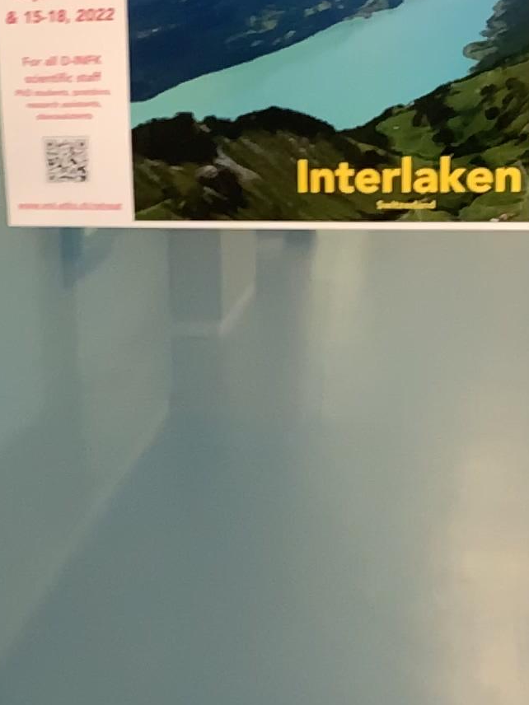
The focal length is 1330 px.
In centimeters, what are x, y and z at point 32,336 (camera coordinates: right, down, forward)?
(-61, -4, 348)

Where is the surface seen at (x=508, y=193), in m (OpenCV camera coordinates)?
(0.18, -0.12, 1.00)

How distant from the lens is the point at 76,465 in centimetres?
392

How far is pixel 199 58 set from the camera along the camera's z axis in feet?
3.34

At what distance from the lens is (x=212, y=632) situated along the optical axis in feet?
11.2

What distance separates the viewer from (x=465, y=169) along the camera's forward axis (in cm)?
100

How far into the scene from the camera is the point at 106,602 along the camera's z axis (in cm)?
357

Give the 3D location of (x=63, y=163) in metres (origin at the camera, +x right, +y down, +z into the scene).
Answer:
(-0.16, -0.15, 1.06)

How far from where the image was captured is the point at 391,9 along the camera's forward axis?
98 cm

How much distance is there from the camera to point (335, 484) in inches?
172

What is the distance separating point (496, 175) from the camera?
100 centimetres

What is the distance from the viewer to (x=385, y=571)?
3.77 metres
